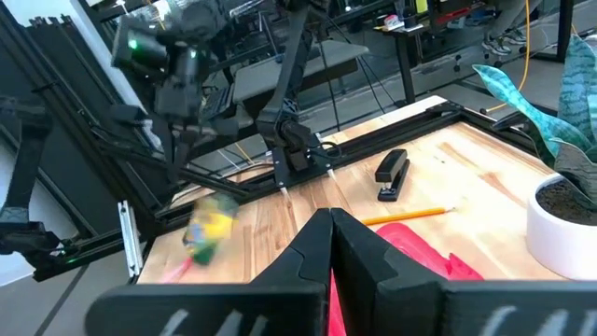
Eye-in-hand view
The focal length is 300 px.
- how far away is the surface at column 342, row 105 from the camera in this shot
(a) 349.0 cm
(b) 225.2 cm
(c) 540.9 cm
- a
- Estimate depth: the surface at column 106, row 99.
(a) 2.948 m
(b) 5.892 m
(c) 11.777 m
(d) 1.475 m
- a
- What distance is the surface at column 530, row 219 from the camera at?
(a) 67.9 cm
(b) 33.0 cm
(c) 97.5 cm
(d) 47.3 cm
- b
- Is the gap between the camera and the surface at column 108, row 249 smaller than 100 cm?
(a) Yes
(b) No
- a
